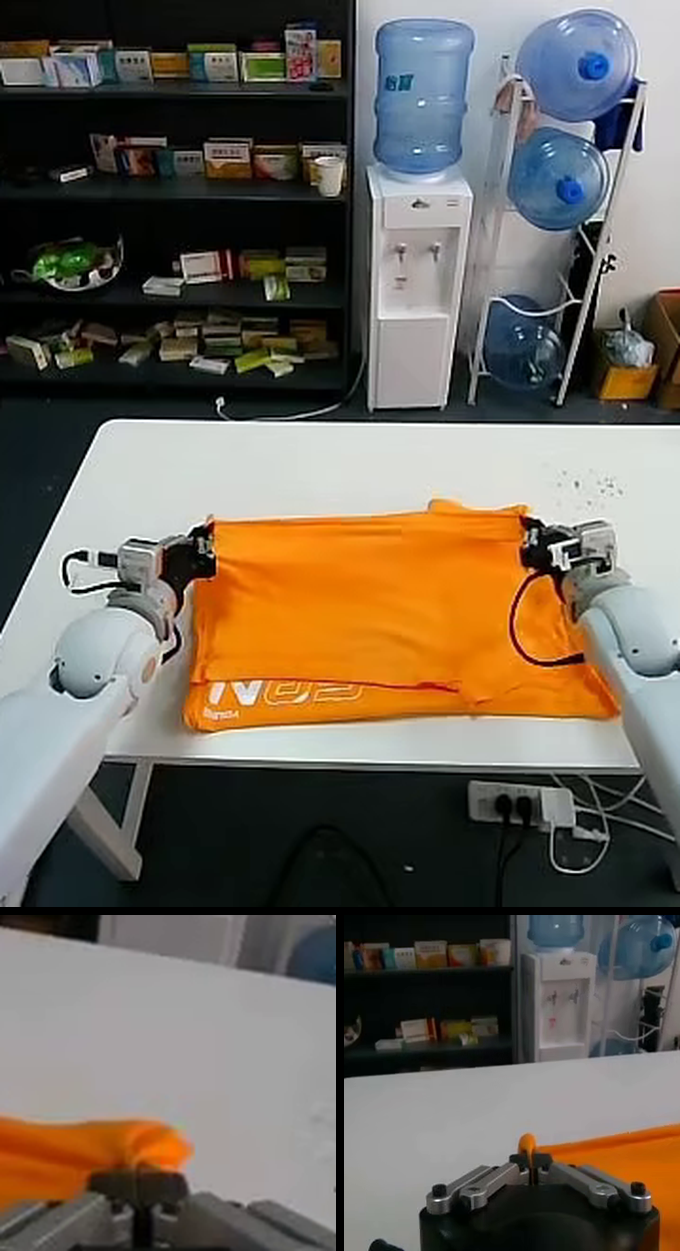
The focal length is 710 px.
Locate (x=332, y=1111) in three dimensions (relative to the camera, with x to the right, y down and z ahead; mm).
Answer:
(81, 13, 366)

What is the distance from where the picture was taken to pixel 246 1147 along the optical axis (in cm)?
33.3

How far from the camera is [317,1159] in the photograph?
1.100 feet

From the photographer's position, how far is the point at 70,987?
42.7 cm

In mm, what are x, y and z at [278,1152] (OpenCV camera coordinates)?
(49, 31, 335)

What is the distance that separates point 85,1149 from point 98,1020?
132mm

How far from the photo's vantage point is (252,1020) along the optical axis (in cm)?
42.6

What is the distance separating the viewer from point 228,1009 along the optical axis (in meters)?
0.43

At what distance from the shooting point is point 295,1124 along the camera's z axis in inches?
13.91

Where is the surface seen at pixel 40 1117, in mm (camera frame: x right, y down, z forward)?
(-60, 16, 328)

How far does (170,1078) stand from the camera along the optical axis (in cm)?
36.8

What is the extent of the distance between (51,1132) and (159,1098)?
8.0 centimetres

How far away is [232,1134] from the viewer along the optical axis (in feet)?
1.11

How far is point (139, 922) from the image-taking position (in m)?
1.44
